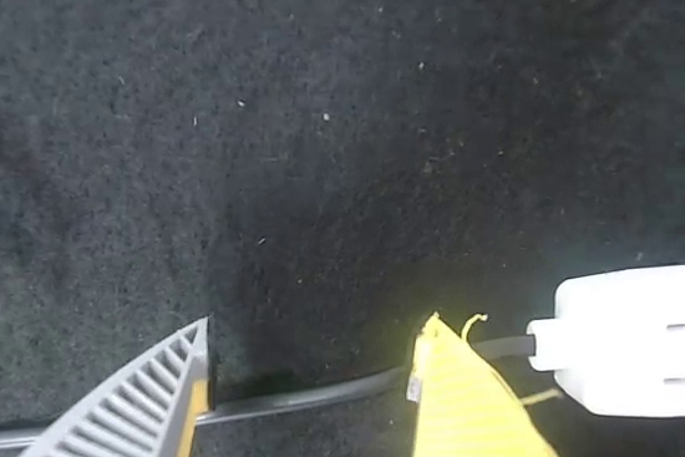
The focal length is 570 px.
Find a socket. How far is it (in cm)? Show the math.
Position in the image: (623, 340)
Endpoints: (605, 273), (605, 415)
Size in the image = 415 - 273 = 142 px
Real size: about 3.1 cm
Distance from the camera = focal length * real size / size in the image = 570 * 3.1 / 142 = 12.4 cm
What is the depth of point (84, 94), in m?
0.131
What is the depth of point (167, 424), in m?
0.086
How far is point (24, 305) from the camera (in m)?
0.137
